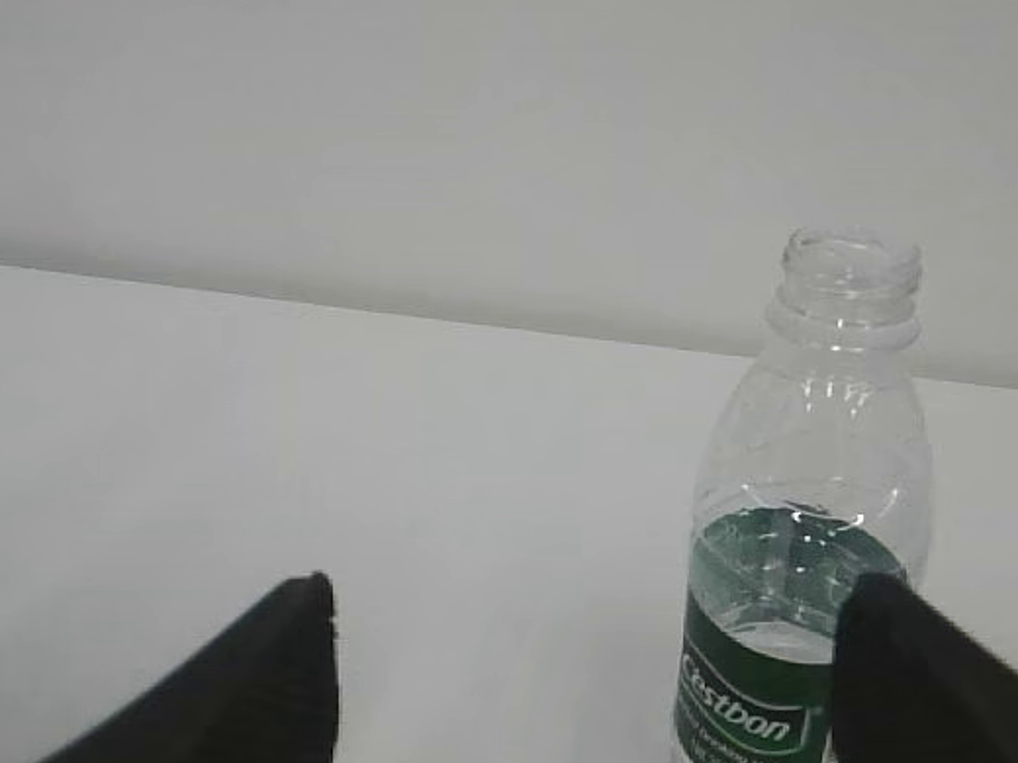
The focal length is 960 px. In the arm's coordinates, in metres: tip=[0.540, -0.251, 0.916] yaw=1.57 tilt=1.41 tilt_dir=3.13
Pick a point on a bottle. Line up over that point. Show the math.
Bottle: pixel (789, 623)
Spot straight below the gripper: below the image
Offset right in the image ~ 0.053 m
Offset up in the image ~ 0.069 m
Image right, in the arm's axes = (cos(yaw), sin(yaw)) = (cos(1.57), sin(1.57)) = (0.001, 1.000)
Image up, in the arm's axes = (-sin(yaw), cos(yaw)) = (-1.000, 0.001)
Move = offset right * image right + offset up * image up = 0.053 * (0.001, 1.000) + 0.069 * (-1.000, 0.001) = (-0.069, 0.053) m
Target = tip + move = (0.540, -0.251) + (-0.069, 0.053) = (0.471, -0.198) m
Distance to move = sqrt((-0.069)**2 + 0.053**2) = 0.087 m
Lined up to begin with (within 0.02 m)? 0.087 >= 0.02, so no
